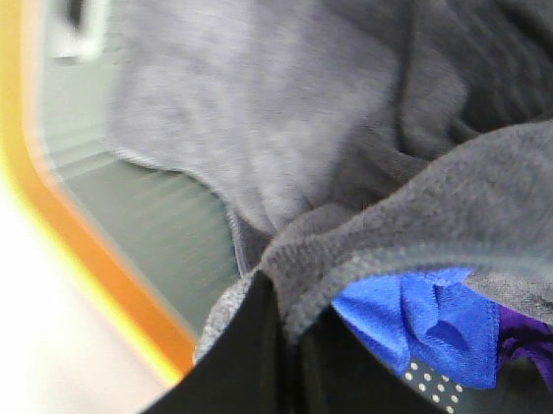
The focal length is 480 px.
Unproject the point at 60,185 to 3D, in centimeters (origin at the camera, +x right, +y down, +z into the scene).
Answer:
(-13.2, -1.3, 29.9)

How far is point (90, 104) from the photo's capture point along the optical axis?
0.30 metres

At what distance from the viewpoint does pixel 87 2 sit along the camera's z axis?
0.845 ft

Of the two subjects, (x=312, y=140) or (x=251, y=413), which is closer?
(x=251, y=413)

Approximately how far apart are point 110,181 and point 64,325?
11.3cm

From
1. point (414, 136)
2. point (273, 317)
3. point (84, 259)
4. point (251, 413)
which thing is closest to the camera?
point (251, 413)

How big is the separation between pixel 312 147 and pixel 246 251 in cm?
10.2

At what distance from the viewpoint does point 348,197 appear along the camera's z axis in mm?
265

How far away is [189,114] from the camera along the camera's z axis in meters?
0.29

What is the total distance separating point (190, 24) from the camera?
25.9 cm

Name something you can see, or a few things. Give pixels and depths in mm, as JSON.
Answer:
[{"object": "towel", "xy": [263, 110], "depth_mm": 263}]

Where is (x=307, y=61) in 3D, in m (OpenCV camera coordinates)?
(0.016, -0.075, 0.245)

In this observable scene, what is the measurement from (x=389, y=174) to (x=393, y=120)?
0.03 meters

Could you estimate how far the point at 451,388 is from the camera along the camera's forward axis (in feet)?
1.07

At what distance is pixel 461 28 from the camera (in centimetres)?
21.0

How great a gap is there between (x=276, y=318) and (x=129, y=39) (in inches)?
9.59

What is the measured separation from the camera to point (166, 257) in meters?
0.31

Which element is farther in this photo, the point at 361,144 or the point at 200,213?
the point at 200,213
